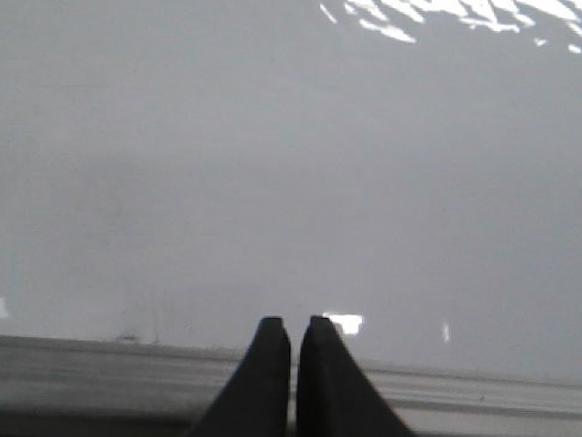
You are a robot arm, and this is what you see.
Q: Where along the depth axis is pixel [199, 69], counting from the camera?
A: It's about 17.4 centimetres away.
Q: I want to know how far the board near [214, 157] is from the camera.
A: Roughly 17.3 centimetres.
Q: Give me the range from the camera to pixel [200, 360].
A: Roughly 17.0 centimetres from the viewpoint.
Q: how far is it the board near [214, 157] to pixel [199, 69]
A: Just about 2.7 centimetres.
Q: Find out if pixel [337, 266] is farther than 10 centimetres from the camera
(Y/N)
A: Y.
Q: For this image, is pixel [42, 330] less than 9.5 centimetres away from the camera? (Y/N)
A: N.
